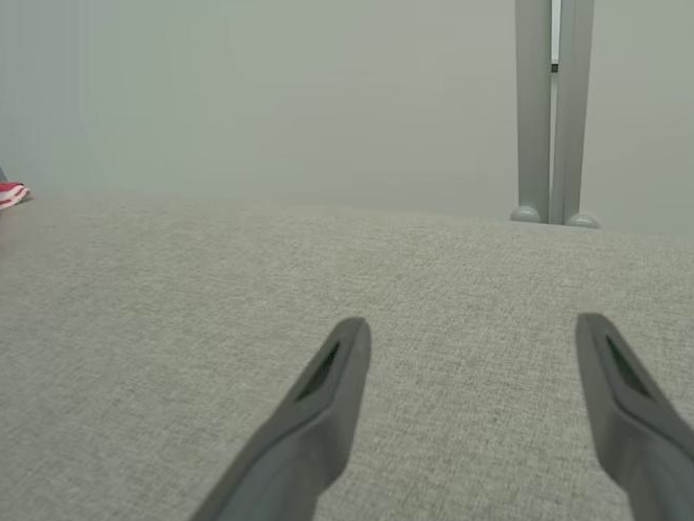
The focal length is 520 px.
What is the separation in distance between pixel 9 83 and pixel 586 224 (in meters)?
0.95

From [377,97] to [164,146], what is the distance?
382mm

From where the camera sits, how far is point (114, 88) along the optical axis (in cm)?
85.9

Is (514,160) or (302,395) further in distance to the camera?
(514,160)

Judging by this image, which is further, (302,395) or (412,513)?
(412,513)

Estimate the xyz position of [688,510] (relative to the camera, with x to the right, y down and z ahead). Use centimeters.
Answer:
(4.3, 3.2, 5.7)

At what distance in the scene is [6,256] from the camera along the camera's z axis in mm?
359

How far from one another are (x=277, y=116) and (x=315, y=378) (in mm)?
686

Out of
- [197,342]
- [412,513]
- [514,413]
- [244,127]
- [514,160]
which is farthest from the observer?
[244,127]

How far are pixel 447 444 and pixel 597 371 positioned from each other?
0.08m

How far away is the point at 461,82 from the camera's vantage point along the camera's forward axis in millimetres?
590

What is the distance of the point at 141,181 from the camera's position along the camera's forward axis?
0.93 meters

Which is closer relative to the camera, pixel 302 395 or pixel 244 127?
pixel 302 395

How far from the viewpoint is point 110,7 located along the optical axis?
78.8 cm

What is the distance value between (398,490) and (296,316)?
0.344ft

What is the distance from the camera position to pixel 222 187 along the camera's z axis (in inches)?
33.50

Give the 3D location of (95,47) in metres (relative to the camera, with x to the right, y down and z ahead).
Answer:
(-0.355, -0.306, 0.839)

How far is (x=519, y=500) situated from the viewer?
0.13 metres

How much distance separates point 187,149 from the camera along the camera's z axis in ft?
2.79

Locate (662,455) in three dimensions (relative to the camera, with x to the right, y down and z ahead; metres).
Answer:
(0.045, 0.028, 0.065)

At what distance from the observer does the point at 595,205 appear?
1.842 ft

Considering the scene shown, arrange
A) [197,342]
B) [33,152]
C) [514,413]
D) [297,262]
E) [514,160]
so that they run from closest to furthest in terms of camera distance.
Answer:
[514,413], [197,342], [297,262], [514,160], [33,152]

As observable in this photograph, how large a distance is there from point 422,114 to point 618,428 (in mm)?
597
